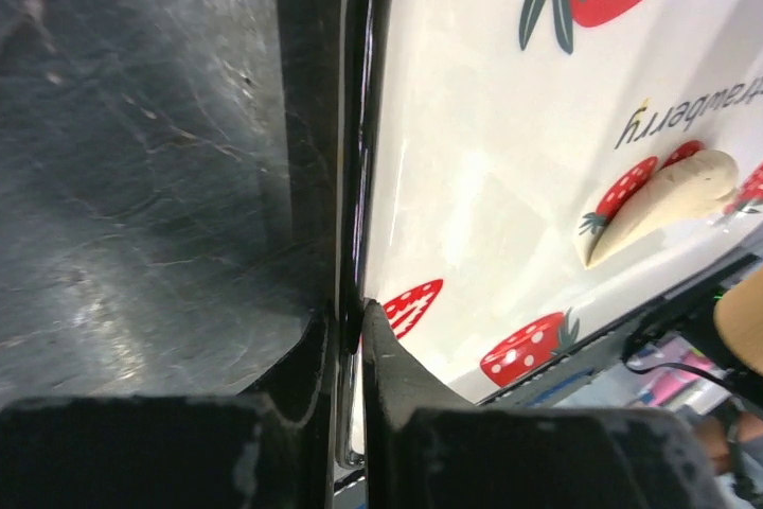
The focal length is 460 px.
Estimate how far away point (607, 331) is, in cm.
36.8
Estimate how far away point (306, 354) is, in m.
0.100
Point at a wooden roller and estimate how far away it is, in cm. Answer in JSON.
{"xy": [757, 310], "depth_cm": 17.4}
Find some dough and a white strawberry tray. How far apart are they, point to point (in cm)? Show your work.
Dough: pixel (691, 188), depth ~ 21.2 cm
White strawberry tray: pixel (547, 100), depth ~ 13.6 cm
Difference in the image plane ~ 10.0 cm
Depth difference = 21.2 - 13.6 = 7.6 cm
Distance = sqrt(difference in the image plane**2 + depth difference**2) = sqrt(10.0**2 + 7.6**2) = 12.6 cm
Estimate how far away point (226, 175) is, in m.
0.098
